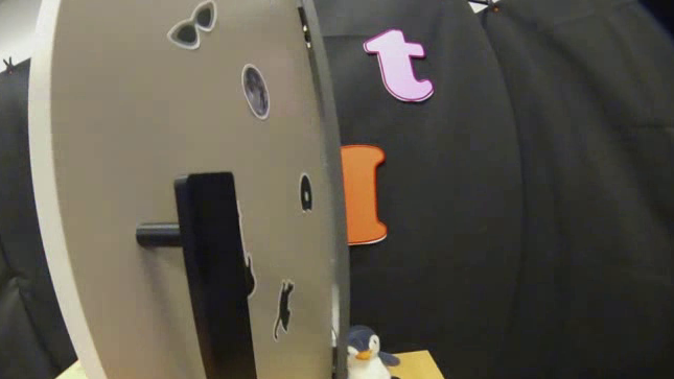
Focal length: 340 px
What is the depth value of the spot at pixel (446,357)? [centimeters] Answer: 89.2 cm.
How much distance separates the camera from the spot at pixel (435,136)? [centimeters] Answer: 89.9 cm.
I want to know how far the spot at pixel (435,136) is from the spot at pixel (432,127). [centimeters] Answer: 2.7 cm.
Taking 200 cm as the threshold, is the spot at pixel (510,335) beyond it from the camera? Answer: No.
